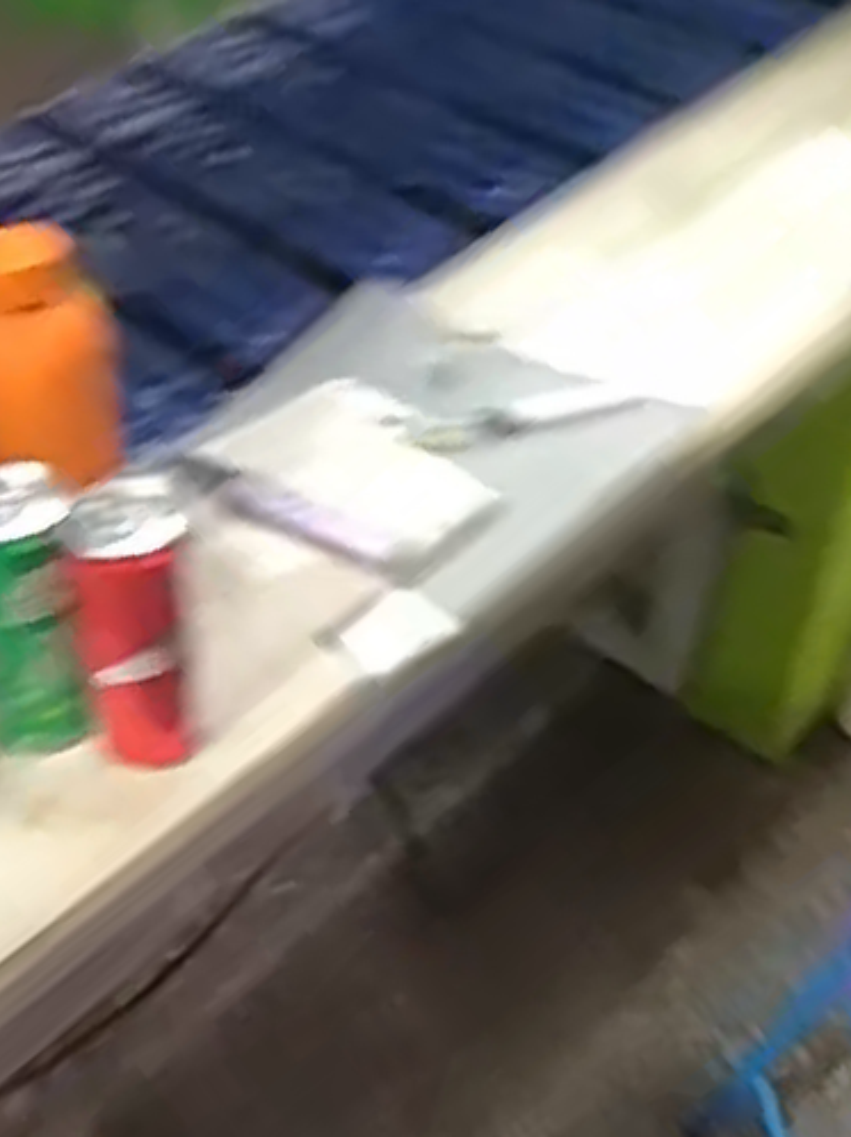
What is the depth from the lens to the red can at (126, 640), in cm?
77.4
